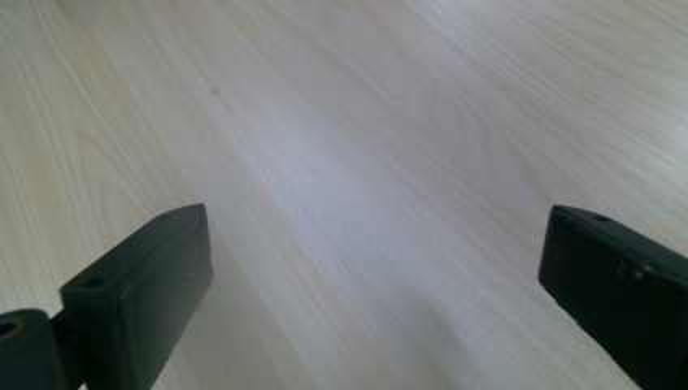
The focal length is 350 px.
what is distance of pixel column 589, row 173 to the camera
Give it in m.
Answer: 0.182
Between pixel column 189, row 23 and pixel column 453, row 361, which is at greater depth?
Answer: pixel column 189, row 23
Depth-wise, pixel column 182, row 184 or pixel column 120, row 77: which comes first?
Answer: pixel column 182, row 184
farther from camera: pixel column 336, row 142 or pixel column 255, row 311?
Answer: pixel column 336, row 142
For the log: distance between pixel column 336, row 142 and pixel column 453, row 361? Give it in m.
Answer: 0.122
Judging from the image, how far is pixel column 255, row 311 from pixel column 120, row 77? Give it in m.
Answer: 0.178
